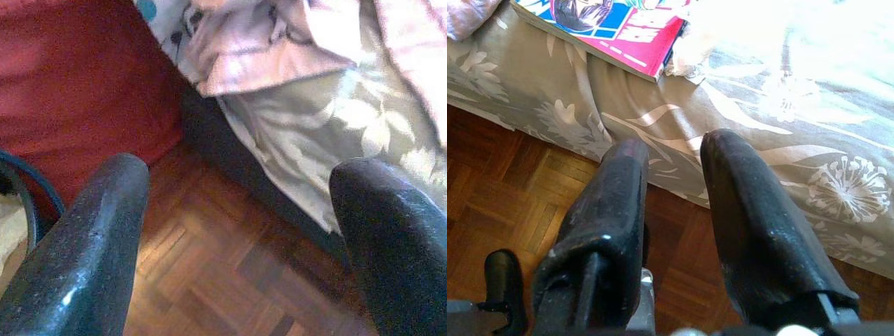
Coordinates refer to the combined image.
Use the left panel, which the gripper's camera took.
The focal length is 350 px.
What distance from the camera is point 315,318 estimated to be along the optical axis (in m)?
0.686

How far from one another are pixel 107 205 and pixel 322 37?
0.342m

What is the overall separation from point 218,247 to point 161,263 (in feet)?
0.381

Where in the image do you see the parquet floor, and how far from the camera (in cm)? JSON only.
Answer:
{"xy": [222, 294], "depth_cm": 69.1}

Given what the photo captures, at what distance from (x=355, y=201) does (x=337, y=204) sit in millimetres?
13

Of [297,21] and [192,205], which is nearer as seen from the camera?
[297,21]

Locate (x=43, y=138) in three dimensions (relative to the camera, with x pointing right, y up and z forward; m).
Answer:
(-0.266, 0.044, 0.509)

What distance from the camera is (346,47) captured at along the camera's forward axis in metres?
0.363

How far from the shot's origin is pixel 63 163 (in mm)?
567

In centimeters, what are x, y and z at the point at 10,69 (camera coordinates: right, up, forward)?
(-24.7, 11.4, 39.4)

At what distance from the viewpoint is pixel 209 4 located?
329mm

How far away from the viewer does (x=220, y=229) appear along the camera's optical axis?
0.728m

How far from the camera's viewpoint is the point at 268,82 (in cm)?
39.2

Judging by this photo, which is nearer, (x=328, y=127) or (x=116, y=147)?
(x=328, y=127)

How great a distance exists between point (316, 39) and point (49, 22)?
11.63 inches

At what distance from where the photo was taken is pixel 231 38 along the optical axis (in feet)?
1.204

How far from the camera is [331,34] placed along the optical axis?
35.8cm

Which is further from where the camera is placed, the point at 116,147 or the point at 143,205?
the point at 116,147
